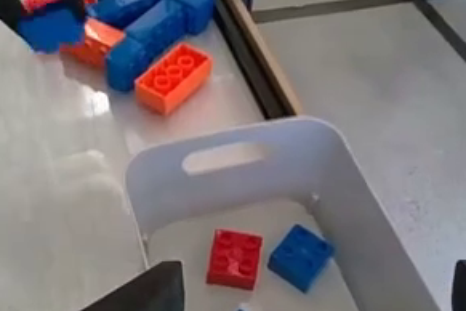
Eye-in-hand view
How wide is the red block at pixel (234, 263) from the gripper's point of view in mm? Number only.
32
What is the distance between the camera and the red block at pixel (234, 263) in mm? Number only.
339
